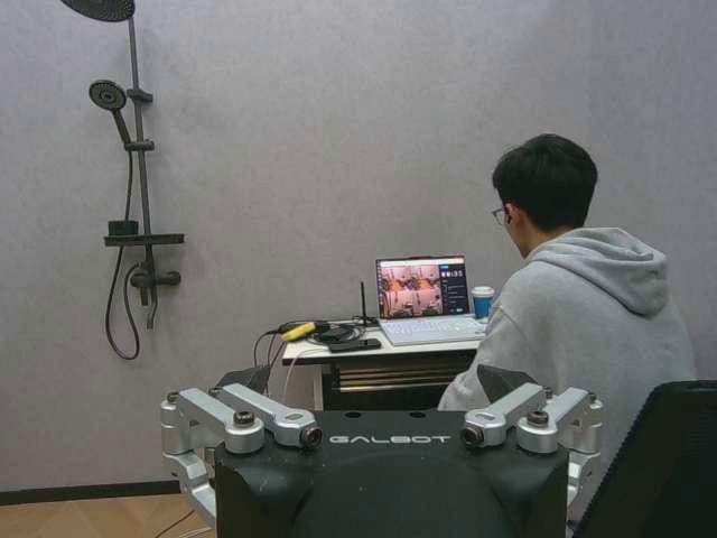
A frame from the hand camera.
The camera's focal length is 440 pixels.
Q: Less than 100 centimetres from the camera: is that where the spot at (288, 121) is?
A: No
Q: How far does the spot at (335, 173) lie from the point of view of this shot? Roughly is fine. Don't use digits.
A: One hundred seventy-five centimetres
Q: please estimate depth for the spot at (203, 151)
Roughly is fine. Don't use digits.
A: One hundred seventy-two centimetres
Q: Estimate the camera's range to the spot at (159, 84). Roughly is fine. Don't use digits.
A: One hundred sixty-nine centimetres
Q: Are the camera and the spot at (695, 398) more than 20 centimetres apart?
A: Yes
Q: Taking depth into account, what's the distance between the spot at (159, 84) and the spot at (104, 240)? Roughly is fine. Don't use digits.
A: Sixty-four centimetres
